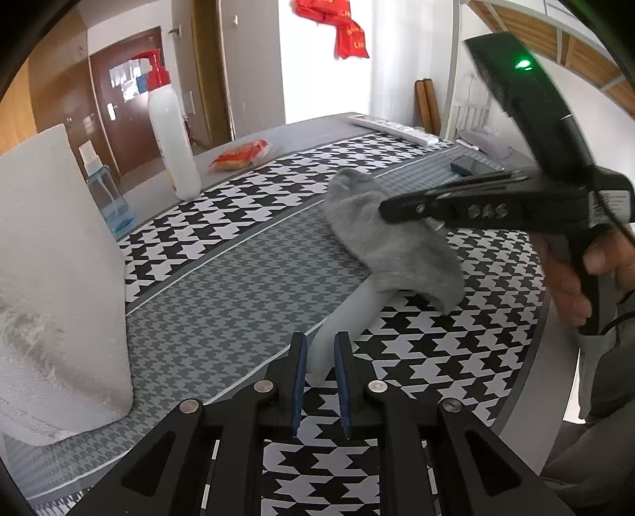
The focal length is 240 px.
**Measured from the camera, is the white remote at pixel (397,129) farther than the orange packet at pixel (240,155)?**
yes

**Find the distance between the fluffy grey sock at pixel (369,222) and the camera. In cm, please.**
17.7

**From the viewpoint of this shot, is the houndstooth tablecloth at pixel (238,278) under 40 centimetres away?**
yes

**Find the depth of the spot at pixel (319,119). In cm, please.**
47.6

**Of the spot at pixel (482,412) and the white pump bottle at pixel (175,139), which one is farther from the camera?**
white pump bottle at pixel (175,139)

**In three-dimensional space, how far apart are the fluffy grey sock at pixel (369,222) and the white pump bottle at pixel (175,139), in cm?**
23.2

